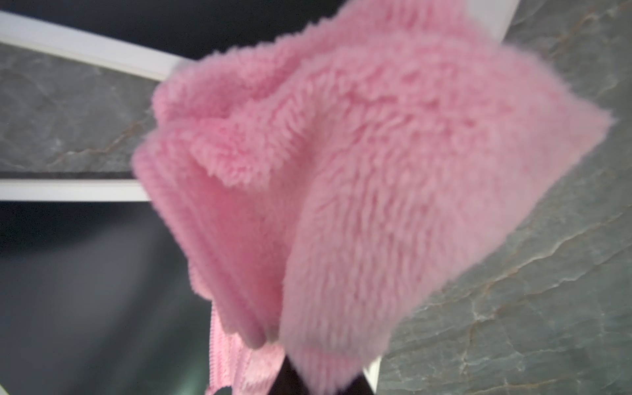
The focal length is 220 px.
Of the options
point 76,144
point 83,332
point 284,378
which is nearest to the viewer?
point 284,378

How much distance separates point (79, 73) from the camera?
75 mm

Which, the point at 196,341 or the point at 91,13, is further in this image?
the point at 196,341

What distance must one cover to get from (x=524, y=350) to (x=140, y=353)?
0.219 meters

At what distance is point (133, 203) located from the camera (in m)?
0.091

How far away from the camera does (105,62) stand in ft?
0.240

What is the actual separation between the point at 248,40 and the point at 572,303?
187 mm

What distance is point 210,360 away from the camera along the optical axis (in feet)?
0.414

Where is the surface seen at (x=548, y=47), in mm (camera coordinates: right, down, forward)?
(78, -46, 73)

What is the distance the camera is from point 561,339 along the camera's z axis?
12.3 centimetres

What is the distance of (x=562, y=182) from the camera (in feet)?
0.297

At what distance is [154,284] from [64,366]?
0.290 ft

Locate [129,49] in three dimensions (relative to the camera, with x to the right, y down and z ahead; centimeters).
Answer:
(-6.0, -4.3, 7.1)

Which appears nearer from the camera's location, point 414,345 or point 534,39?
point 534,39

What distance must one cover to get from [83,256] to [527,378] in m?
0.251

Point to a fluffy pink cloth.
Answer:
[341, 171]

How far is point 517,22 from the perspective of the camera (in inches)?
2.80

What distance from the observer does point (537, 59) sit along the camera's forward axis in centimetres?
7.3
